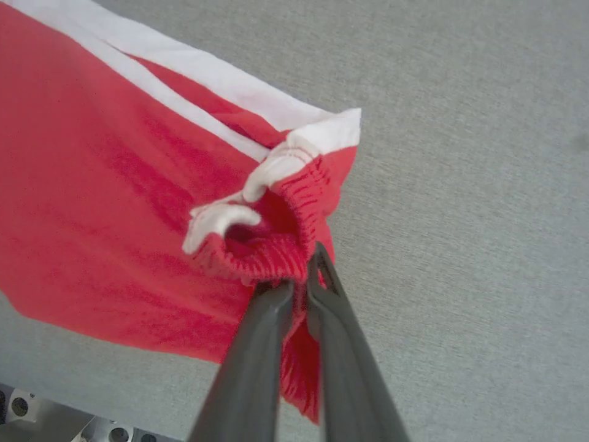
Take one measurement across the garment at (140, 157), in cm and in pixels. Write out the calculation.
True size ~ 18.2 cm
Edge pixels: (78, 331), (181, 44)
Size in pixels = sqrt((181 - 78)**2 + (331 - 44)**2) = 305 px
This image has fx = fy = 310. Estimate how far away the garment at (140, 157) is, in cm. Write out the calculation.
Distance from the camera = focal length * true size / size in pixels = 310 * 18.2 / 305 = 18.5 cm
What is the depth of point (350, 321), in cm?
7.1
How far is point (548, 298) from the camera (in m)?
0.20
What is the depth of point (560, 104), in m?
0.19
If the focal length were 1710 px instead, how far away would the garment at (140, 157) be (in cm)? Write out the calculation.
Distance from the camera = focal length * true size / size in pixels = 1710 * 18.2 / 305 = 102.0 cm
